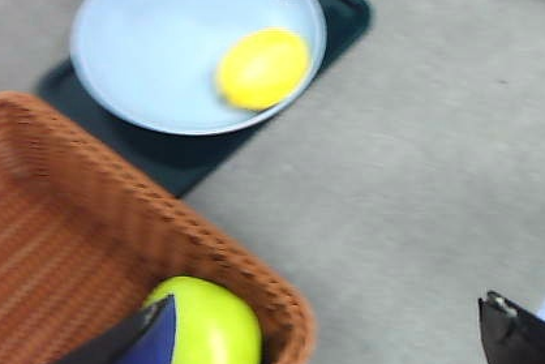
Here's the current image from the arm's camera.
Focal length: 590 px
Input: distance from camera to the green fruit?
1) 32.4 centimetres
2) 15.1 centimetres
3) 7.0 centimetres
4) 3.3 centimetres
Output: 1
Input: Set the gripper width for the yellow lemon: how wide is it?
1) 3.7 centimetres
2) 17.3 centimetres
3) 8.0 centimetres
4) 1.7 centimetres
Output: 3
Input: Now find how far the wicker basket @ (9, 219) is from the flat black tray @ (340, 11).
1) 19.5 centimetres
2) 32.5 centimetres
3) 11.7 centimetres
Output: 2
